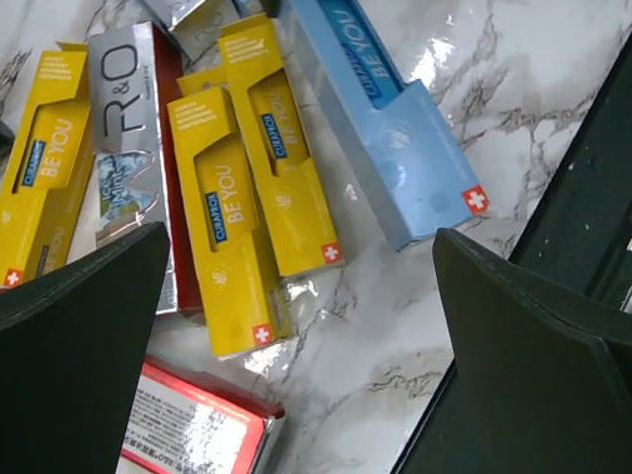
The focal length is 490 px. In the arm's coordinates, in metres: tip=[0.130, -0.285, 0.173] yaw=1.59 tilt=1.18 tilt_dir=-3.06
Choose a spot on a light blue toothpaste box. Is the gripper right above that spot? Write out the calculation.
Light blue toothpaste box: at (420, 185)
Going straight down, the gripper lands at: (342, 287)
Gap right in the image ≈ 0.043 m
Gap up in the image ≈ 0.030 m
Image right, in the arm's axes = (cos(yaw), sin(yaw)) = (cos(1.59), sin(1.59)) = (-0.019, 1.000)
Image up, in the arm's axes = (-sin(yaw), cos(yaw)) = (-1.000, -0.019)
Move = gap right × image right + gap up × image up = 0.043 × (-0.019, 1.000) + 0.030 × (-1.000, -0.019) = (-0.031, 0.042) m
Goal = tip + move = (0.130, -0.285) + (-0.031, 0.042) = (0.099, -0.243) m
Distance to move = √((-0.031)² + 0.042²) = 0.052 m
Lined up (within 0.02 m)? 0.052 ≥ 0.02, so no
